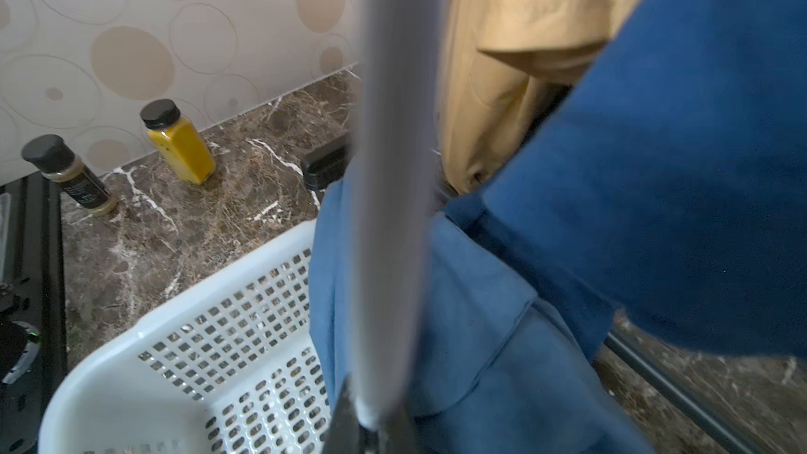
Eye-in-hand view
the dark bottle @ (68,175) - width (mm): 40
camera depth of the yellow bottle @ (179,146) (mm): 405
